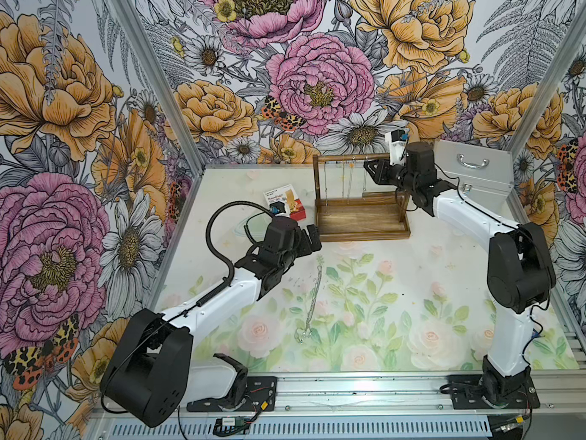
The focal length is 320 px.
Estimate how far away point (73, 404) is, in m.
0.696
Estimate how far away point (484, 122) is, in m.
1.134
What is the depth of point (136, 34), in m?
0.863
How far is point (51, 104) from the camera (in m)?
0.629
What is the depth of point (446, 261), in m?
0.985
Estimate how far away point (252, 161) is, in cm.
127.0
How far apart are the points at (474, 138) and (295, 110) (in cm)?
65.9
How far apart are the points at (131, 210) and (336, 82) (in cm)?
69.7
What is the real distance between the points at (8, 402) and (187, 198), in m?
0.742
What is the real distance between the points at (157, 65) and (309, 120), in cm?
48.1
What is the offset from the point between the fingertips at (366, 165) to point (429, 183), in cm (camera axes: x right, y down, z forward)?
12.7, 5.9, -19.4
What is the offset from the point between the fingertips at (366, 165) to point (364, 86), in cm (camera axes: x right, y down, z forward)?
0.3, -26.0, 9.7
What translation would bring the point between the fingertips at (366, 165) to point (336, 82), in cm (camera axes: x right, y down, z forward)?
-8.6, -26.9, 8.0
